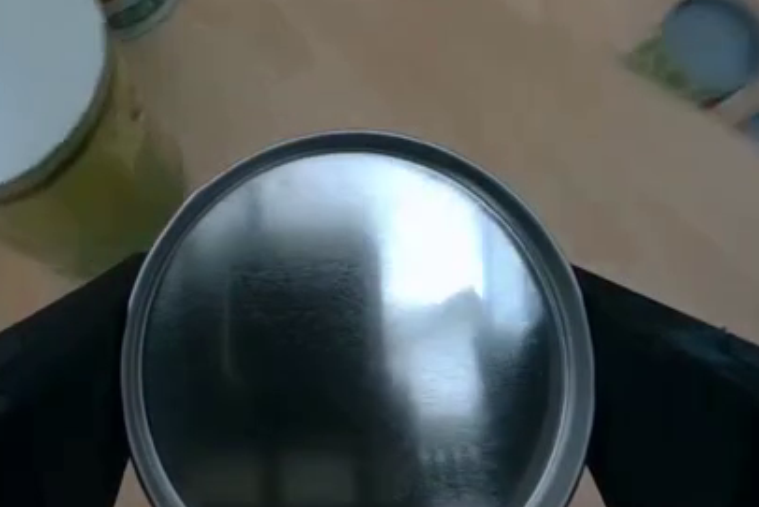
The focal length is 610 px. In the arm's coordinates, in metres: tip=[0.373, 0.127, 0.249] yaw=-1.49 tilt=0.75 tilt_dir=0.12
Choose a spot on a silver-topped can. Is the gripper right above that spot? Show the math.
Silver-topped can: pixel (356, 333)
Going straight down, the gripper lands at: (363, 291)
Offset right in the image: about -0.002 m
Offset up in the image: about -0.012 m
Image right, in the arm's axes = (cos(yaw), sin(yaw)) = (cos(-1.49), sin(-1.49)) = (0.081, -0.997)
Image up, in the arm's axes = (-sin(yaw), cos(yaw)) = (0.997, 0.081)
Move = offset right * image right + offset up * image up = -0.002 * (0.081, -0.997) + (-0.012) * (0.997, 0.081) = (-0.012, 0.001) m
Target = tip + move = (0.373, 0.127) + (-0.012, 0.001) = (0.361, 0.128) m
Distance to move = sqrt((-0.012)^2 + 0.001^2) = 0.012 m
Lined up (within 0.02 m)? 0.012 < 0.02, so yes
